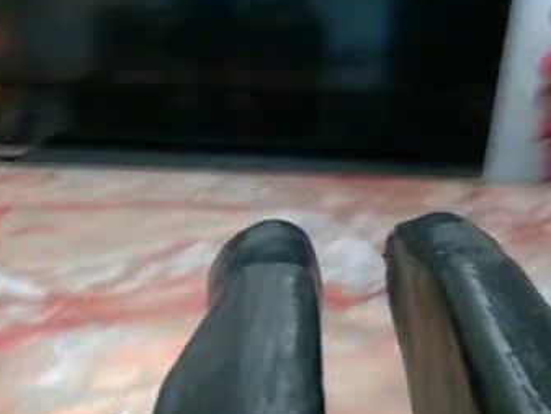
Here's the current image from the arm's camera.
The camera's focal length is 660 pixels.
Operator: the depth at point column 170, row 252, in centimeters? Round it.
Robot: approximately 58 cm
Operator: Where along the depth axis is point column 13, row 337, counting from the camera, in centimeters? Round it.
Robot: approximately 43 cm
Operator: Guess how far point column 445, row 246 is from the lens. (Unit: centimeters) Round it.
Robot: approximately 8 cm
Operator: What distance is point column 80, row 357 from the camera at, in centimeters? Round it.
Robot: approximately 41 cm
